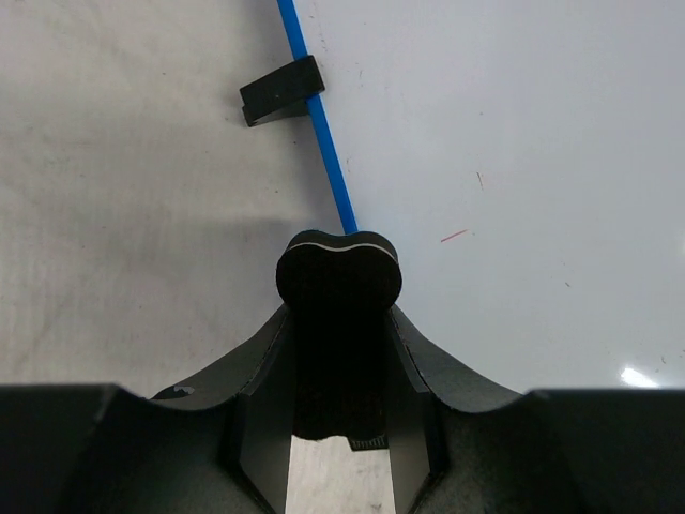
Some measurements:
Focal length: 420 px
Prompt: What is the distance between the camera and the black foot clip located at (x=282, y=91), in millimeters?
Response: The black foot clip located at (x=282, y=91) lies at roughly 153mm from the camera.

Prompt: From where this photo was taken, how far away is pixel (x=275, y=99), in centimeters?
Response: The distance from the camera to pixel (x=275, y=99) is 15.4cm.

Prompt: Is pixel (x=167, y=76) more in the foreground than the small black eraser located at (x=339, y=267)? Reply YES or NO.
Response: NO

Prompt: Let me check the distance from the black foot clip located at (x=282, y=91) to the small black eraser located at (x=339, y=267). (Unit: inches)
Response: Measured in 3D, the distance from the black foot clip located at (x=282, y=91) to the small black eraser located at (x=339, y=267) is 2.9in.

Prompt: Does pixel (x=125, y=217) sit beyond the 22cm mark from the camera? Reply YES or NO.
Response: NO

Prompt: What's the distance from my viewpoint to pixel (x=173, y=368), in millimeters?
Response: Measured from the camera, pixel (x=173, y=368) is 169mm away.

